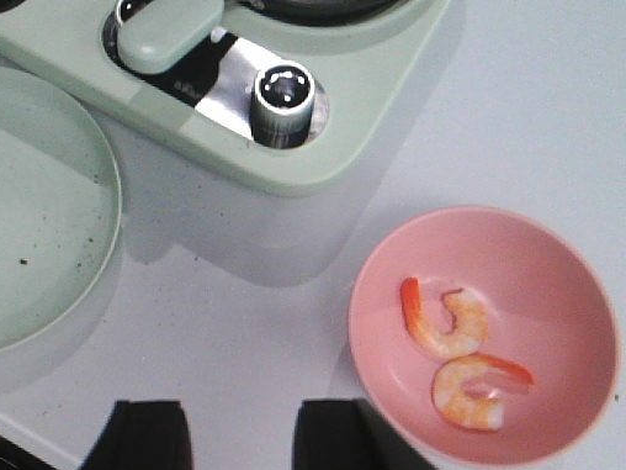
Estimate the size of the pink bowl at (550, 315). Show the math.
Real size ≈ 13.3 cm
Opposite edges: (348, 313), (616, 357)
Size in the image = √((616 - 348)² + (357 - 313)²) = 272 px
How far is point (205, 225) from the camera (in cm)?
37.5
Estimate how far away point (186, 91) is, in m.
0.33
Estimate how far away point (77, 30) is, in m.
0.34
